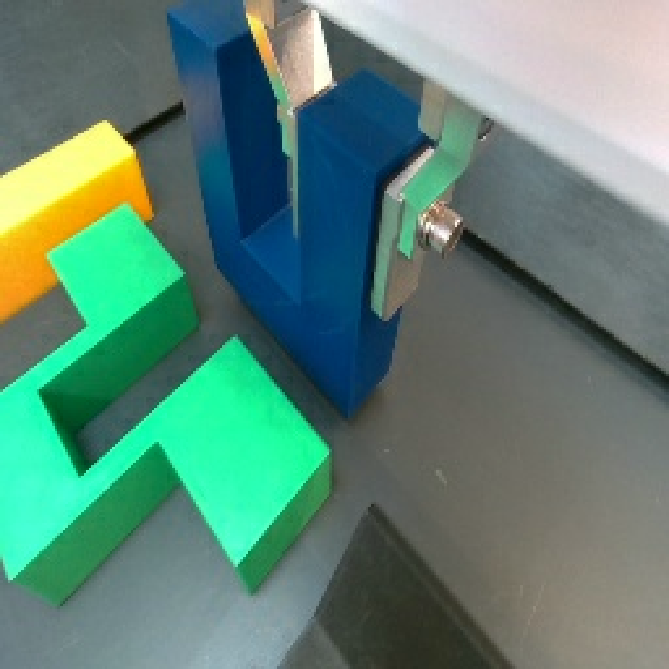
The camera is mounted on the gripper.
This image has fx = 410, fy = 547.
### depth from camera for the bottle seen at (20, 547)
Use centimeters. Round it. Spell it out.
Not visible

